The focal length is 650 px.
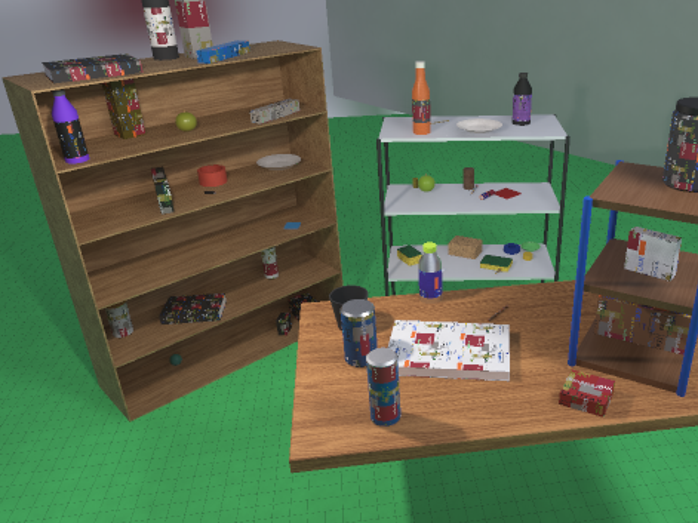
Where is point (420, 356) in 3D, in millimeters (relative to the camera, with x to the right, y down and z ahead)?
(141, 187, 1253)

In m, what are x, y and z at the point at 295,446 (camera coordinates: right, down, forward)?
(-0.086, 0.310, 1.095)

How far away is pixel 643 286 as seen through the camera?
110.9cm

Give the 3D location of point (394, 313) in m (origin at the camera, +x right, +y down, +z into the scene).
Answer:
(0.106, 0.118, 1.447)

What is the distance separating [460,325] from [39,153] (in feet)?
4.19

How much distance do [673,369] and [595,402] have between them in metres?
0.20

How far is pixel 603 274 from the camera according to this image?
1160 millimetres

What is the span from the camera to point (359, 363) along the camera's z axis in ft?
4.16

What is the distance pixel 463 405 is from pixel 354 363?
0.778 ft

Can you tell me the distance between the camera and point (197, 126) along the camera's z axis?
2.19 m

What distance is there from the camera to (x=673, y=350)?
1.20 meters

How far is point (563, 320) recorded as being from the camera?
1.36m

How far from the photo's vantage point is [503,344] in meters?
1.26

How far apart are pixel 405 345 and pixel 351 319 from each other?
0.456ft

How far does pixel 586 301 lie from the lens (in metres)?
1.42

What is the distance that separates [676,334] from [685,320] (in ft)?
0.12

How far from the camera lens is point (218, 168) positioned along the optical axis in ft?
7.69
